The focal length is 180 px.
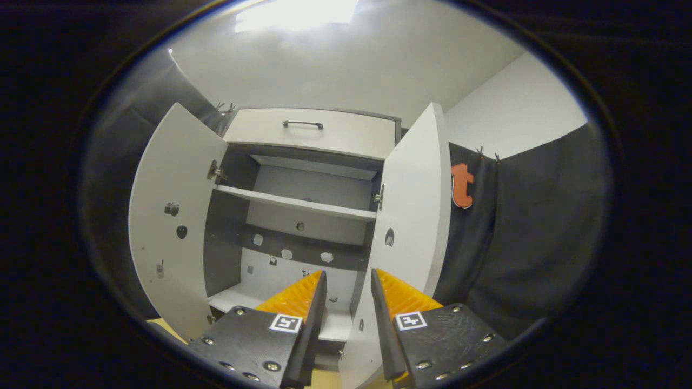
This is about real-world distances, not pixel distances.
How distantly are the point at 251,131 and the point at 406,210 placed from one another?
468 mm

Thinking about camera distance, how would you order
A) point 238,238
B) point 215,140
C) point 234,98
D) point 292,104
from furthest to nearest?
point 234,98
point 238,238
point 292,104
point 215,140

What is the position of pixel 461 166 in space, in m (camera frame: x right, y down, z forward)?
(0.607, -0.194, 0.758)

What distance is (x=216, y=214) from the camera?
42.7cm

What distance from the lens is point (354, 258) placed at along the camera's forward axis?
25.03 inches

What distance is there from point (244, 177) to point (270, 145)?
0.243 meters

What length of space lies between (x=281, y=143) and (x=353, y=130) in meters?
0.192

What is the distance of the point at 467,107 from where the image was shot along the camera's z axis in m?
1.428

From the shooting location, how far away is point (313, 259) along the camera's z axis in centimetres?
62.6

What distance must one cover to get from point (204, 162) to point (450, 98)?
8.279ft

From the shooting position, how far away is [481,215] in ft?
2.256

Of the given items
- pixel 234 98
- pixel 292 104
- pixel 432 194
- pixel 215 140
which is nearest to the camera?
pixel 432 194

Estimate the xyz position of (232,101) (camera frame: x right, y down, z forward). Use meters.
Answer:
(-1.591, -1.531, 1.649)

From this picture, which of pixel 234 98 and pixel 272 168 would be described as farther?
pixel 234 98

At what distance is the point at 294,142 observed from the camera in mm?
407

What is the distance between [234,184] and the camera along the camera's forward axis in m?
0.502

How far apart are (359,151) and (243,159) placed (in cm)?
41.3

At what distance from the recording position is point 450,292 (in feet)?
2.082

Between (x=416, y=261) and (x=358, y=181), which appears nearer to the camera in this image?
(x=416, y=261)

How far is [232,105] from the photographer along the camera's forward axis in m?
0.724

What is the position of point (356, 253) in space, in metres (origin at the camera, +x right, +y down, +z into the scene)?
(0.037, 0.242, 0.640)

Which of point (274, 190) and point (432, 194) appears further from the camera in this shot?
point (274, 190)

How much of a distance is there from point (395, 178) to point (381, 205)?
0.286 ft
